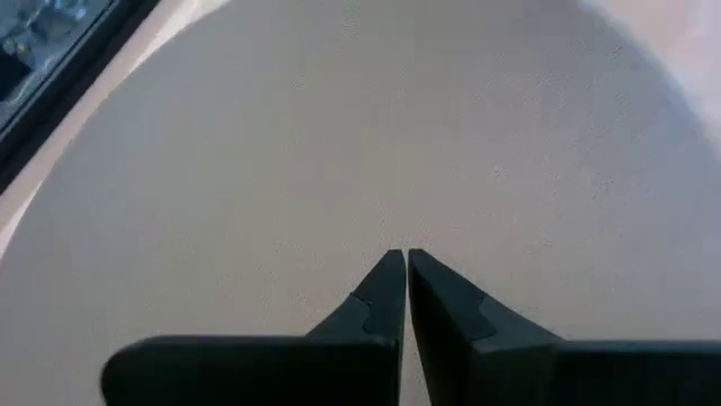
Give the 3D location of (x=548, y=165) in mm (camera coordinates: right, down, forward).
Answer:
(74, -17, 145)

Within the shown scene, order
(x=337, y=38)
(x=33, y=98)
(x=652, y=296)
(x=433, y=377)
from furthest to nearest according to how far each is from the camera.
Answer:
(x=33, y=98) → (x=337, y=38) → (x=652, y=296) → (x=433, y=377)

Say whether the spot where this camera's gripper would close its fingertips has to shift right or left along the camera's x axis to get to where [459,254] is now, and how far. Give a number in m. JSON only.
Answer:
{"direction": "right", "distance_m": 0.027}

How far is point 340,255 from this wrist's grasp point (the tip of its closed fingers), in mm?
54

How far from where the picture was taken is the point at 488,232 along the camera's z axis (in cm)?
14.3

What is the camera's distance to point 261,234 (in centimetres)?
17.9

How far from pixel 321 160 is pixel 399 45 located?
7.7 centimetres

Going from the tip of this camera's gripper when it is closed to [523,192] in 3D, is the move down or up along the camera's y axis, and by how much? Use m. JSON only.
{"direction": "up", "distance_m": 0.025}

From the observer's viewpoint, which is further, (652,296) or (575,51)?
(575,51)

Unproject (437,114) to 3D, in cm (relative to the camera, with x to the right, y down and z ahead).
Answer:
(3.5, -4.4, 17.2)

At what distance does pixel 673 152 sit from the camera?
0.429ft

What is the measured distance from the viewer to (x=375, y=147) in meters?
0.176

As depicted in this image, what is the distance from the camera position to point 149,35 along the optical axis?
11.60 inches

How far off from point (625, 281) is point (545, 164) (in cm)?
5.1

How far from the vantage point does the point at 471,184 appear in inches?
6.03

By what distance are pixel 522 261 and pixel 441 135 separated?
0.217 ft

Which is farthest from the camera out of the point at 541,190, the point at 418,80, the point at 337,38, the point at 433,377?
the point at 337,38

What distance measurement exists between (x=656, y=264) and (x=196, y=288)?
7.51 inches

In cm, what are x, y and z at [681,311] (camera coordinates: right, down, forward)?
(9.9, 3.3, 11.3)

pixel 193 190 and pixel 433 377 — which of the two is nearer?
pixel 433 377

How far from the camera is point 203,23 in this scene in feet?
0.895

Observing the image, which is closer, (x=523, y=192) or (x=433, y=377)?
(x=433, y=377)

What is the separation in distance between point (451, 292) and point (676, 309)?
0.296ft

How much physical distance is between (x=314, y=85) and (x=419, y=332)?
0.166 m

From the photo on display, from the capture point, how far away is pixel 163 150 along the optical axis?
0.230 metres

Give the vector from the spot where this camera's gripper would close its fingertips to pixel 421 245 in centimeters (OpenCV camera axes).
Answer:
(1.4, -0.3, 4.0)

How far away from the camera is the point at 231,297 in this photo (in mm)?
171
